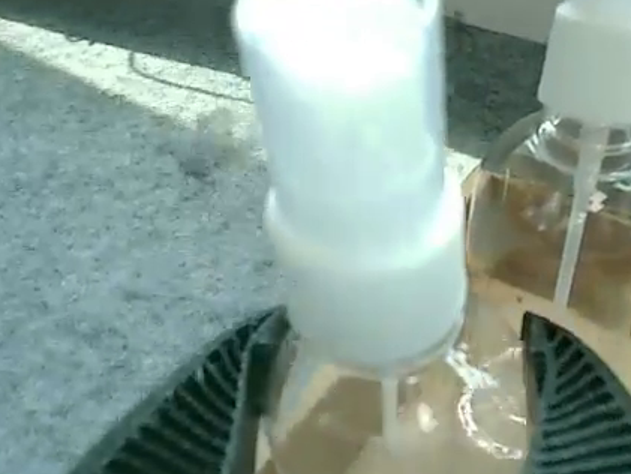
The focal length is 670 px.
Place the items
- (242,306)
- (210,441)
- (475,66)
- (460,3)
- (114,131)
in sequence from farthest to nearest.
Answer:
(460,3) → (475,66) → (114,131) → (242,306) → (210,441)

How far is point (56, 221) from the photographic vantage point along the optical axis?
26.6 centimetres

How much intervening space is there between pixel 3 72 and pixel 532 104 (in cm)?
26.1

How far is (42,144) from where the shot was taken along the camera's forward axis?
0.993ft

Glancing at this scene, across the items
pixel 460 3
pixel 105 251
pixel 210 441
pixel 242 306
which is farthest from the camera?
pixel 460 3

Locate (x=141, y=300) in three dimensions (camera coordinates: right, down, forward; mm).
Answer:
(-58, 21, 233)

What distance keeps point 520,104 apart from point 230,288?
16.4 centimetres

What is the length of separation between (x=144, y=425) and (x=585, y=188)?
87 mm

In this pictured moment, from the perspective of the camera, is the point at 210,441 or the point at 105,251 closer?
the point at 210,441

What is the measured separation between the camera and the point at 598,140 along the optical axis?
11.7 cm

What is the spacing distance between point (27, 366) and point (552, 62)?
0.178 meters

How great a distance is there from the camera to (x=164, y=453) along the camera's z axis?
0.091 metres

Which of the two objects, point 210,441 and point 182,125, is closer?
point 210,441

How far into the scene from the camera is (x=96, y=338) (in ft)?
0.733

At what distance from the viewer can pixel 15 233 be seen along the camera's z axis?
262 mm

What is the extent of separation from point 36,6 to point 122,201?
0.198 metres

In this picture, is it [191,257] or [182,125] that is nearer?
[191,257]

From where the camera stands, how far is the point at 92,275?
0.243 meters

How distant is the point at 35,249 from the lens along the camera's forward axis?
0.255 metres

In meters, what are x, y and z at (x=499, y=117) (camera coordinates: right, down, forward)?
(0.084, -0.054, 0.298)

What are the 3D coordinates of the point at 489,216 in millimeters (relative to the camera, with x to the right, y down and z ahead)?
(37, -4, 142)

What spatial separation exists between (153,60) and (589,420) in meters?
0.308

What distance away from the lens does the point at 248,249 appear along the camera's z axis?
0.247 meters
